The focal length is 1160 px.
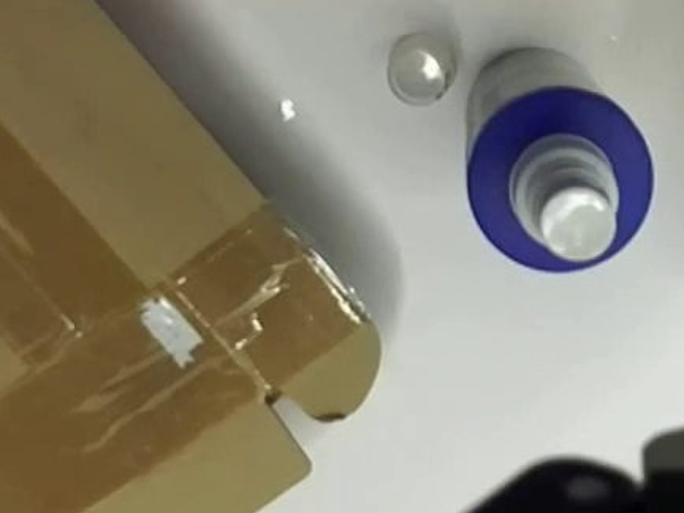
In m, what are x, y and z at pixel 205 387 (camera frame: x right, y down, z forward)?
(-0.044, 0.044, 0.414)

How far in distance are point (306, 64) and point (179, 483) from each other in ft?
0.508

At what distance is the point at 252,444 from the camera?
0.422 metres

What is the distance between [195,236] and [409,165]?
0.087 meters

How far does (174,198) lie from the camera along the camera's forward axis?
0.396 metres

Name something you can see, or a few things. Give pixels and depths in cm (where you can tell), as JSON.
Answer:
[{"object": "small clear cap", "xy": [420, 67]}, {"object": "bottle", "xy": [564, 182], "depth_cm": 26.8}]

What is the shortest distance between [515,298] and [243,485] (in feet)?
0.399

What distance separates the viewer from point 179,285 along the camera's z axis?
0.403 meters

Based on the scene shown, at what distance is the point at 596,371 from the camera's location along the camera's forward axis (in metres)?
0.457

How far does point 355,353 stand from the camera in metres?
0.418

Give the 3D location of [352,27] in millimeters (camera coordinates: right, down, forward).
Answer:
(5, -82, 427)

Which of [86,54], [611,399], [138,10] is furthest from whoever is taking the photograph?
[611,399]

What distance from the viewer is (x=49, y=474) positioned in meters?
0.432

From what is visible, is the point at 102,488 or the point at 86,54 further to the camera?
the point at 102,488

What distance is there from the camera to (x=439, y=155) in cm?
43.9

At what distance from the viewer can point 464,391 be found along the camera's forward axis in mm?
463

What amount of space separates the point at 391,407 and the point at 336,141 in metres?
0.108
